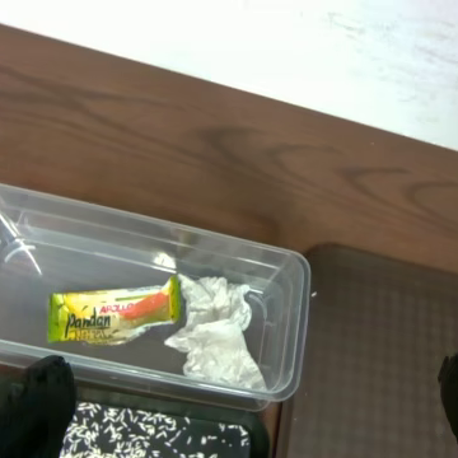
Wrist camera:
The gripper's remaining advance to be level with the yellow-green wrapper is 26.2cm.
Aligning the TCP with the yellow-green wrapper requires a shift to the left.
